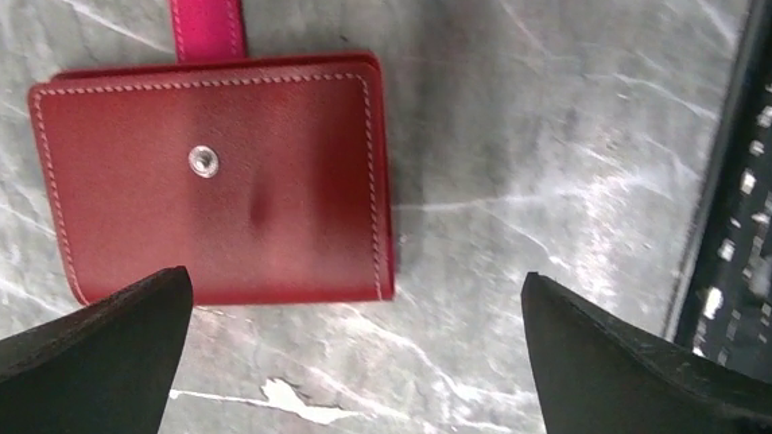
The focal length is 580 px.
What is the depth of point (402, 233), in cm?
19.0
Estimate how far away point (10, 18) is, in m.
0.180
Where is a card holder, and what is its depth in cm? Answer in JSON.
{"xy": [214, 163], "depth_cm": 17.3}
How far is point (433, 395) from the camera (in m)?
0.209
